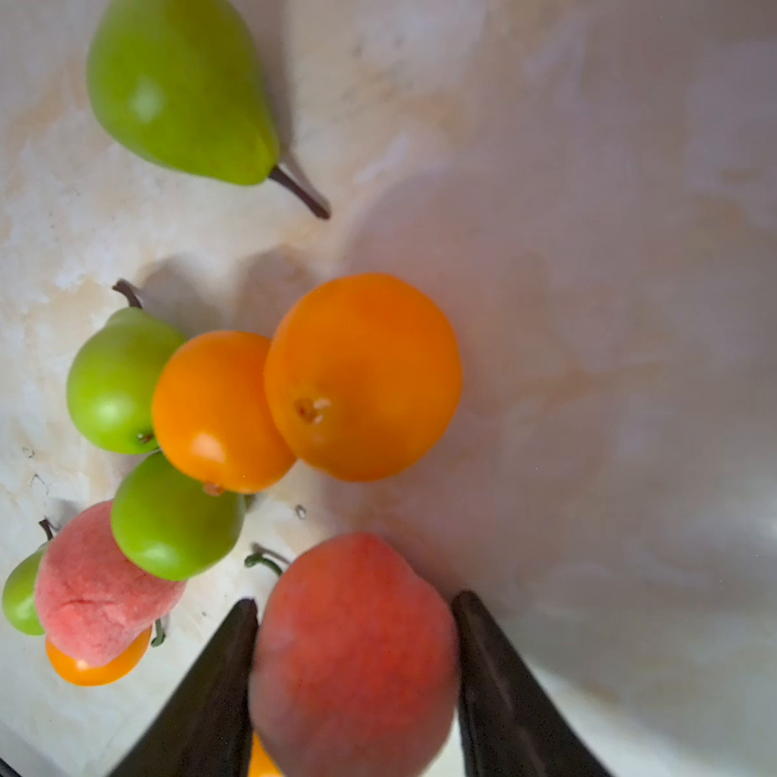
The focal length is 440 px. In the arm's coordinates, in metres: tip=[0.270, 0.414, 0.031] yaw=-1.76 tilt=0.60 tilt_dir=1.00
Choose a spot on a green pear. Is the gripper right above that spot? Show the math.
Green pear: at (175, 82)
Where the gripper would land: (351, 618)
Gap right in the picture ≈ -0.025 m
Gap up in the picture ≈ 0.096 m
Picture right, in the arm's axes = (cos(yaw), sin(yaw)) = (cos(-1.76), sin(-1.76)) = (-0.188, -0.982)
Picture up, in the arm's axes = (-sin(yaw), cos(yaw)) = (0.982, -0.188)
Move = gap right · picture right + gap up · picture up = -0.025 · (-0.188, -0.982) + 0.096 · (0.982, -0.188) = (0.099, 0.007) m
New position = tip + move = (0.270, 0.414) + (0.099, 0.007) = (0.369, 0.421) m
Length of the move = √(0.099² + 0.007²) = 0.099 m
Lined up (within 0.02 m)? 0.099 ≥ 0.02, so no
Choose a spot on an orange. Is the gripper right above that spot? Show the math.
Orange: at (361, 368)
Where the gripper would land: (351, 618)
Gap right in the picture ≈ 0.012 m
Gap up in the picture ≈ 0.056 m
Picture right, in the arm's axes = (cos(yaw), sin(yaw)) = (cos(-1.76), sin(-1.76)) = (-0.188, -0.982)
Picture up, in the arm's axes = (-sin(yaw), cos(yaw)) = (0.982, -0.188)
Move = gap right · picture right + gap up · picture up = 0.012 · (-0.188, -0.982) + 0.056 · (0.982, -0.188) = (0.053, -0.022) m
New position = tip + move = (0.270, 0.414) + (0.053, -0.022) = (0.323, 0.392) m
Length of the move = √(0.053² + (-0.022)²) = 0.057 m
Lined up (within 0.02 m)? 0.057 ≥ 0.02, so no
